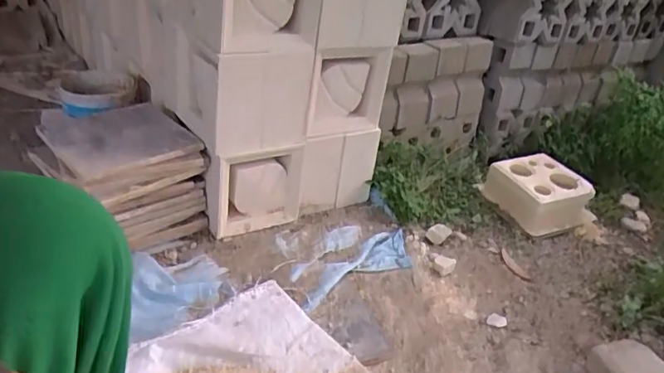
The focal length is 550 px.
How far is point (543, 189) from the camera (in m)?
1.44
